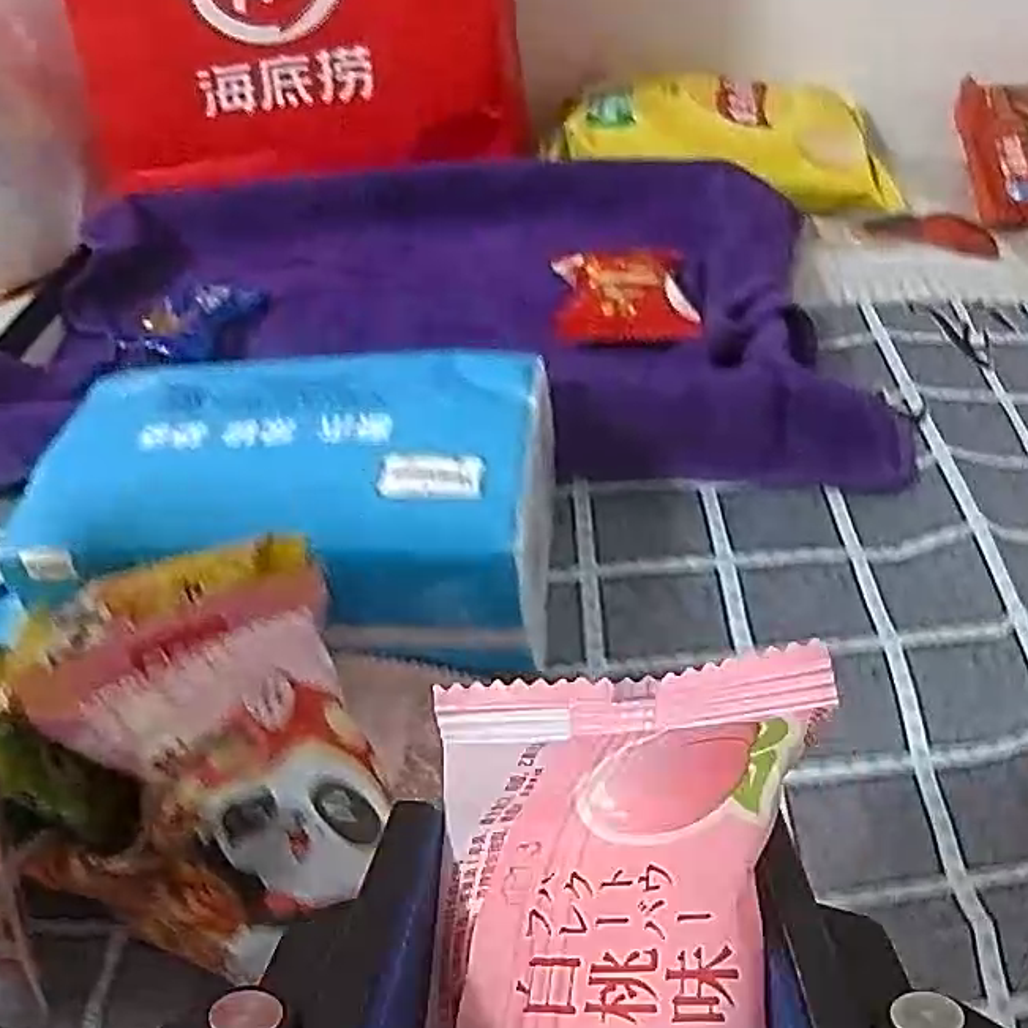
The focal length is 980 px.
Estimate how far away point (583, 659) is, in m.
0.278
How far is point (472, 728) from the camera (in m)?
0.122
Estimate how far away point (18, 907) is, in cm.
19.6
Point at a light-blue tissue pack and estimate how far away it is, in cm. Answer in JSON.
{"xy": [315, 490], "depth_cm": 24.6}
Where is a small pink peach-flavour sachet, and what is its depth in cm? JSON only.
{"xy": [613, 930], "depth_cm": 9.3}
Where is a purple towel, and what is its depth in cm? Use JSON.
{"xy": [442, 267], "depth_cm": 43.7}
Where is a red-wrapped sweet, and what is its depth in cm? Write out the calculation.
Pixel: (622, 289)
Edge pixels: (559, 301), (691, 297)
Size in pixels = √((691 − 559)² + (301 − 297)²) = 132 px
Real size ≈ 5.3 cm
Depth = focal length × real size / size in pixels = 980 × 5.3 / 132 = 39.3 cm
